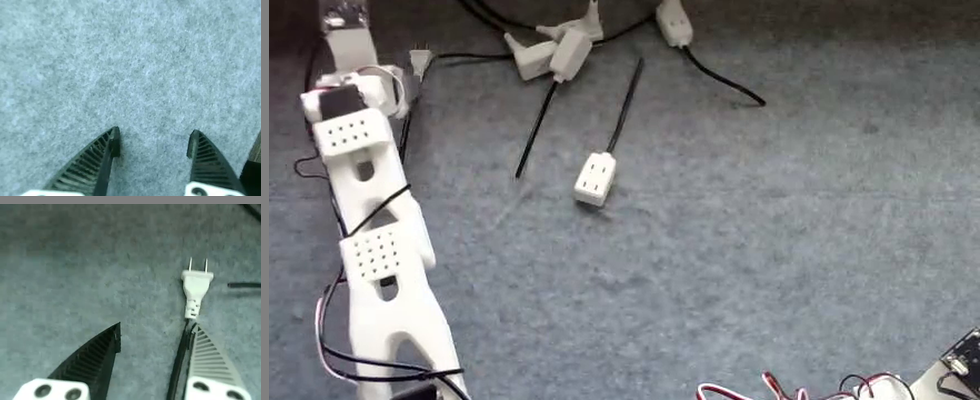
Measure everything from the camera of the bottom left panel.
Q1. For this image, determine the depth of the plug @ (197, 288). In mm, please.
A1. 147 mm

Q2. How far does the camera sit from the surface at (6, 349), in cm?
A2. 16.7 cm

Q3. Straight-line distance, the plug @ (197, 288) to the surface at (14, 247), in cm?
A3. 19.0 cm

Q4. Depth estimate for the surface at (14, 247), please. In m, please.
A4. 0.198 m

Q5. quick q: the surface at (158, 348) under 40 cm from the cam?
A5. yes

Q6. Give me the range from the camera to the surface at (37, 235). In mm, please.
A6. 197 mm

